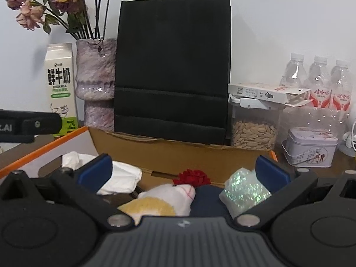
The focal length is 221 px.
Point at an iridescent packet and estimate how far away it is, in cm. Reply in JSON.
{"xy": [244, 189], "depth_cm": 19.6}
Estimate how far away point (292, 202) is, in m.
0.06
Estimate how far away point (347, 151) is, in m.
0.42
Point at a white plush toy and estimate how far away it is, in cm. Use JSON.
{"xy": [175, 197], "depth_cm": 20.2}
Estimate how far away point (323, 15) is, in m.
0.43
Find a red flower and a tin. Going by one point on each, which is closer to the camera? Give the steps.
Red flower: at (191, 177), depth ≈ 30.5 cm
Tin: at (309, 146), depth ≈ 37.7 cm
Depths: 30.5 < 37.7
Closer to the camera: red flower
